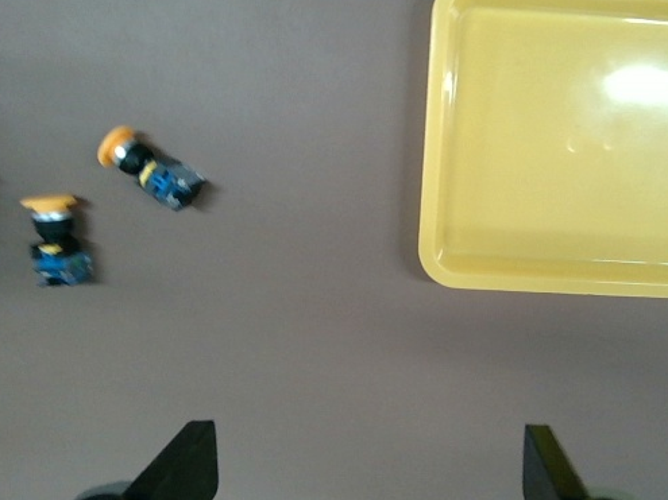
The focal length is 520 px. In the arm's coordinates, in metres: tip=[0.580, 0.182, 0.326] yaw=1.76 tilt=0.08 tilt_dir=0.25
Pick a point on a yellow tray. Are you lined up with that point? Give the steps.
Yellow tray: at (624, 123)
Going straight down, the gripper lands at: (392, 240)
Error right in the image ≈ 0.208 m
Error up in the image ≈ 0.106 m
Image right, in the arm's axes = (cos(yaw), sin(yaw)) = (cos(1.76), sin(1.76)) = (-0.188, 0.982)
Image up, in the arm's axes = (-sin(yaw), cos(yaw)) = (-0.982, -0.188)
Move = error right · image right + error up · image up = 0.208 · (-0.188, 0.982) + 0.106 · (-0.982, -0.188) = (-0.143, 0.184) m
Target = tip + move = (0.580, 0.182) + (-0.143, 0.184) = (0.437, 0.366) m
Distance to move = √((-0.143)² + 0.184²) = 0.233 m
Lined up (within 0.02 m)? 0.233 ≥ 0.02, so no
